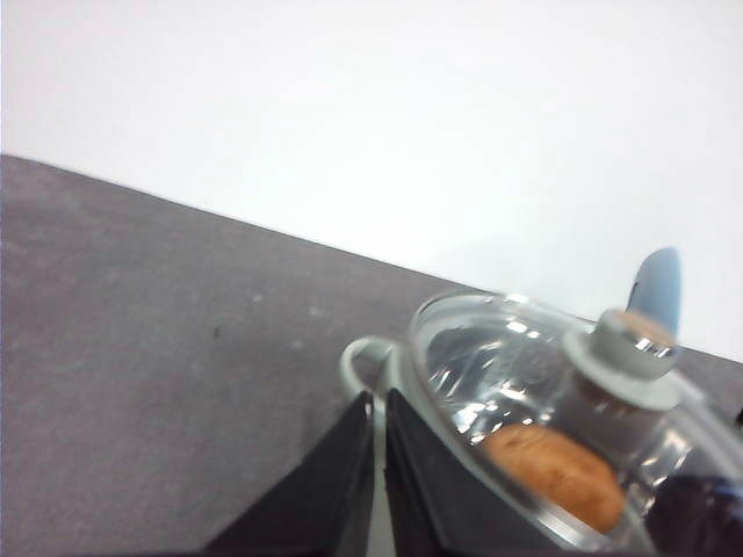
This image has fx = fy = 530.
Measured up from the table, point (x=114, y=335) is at 0in.
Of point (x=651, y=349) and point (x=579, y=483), point (x=651, y=349) is higher.
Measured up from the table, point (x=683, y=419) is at 5in.
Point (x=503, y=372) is 4in above the table.
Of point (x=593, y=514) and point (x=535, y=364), point (x=535, y=364) is higher.
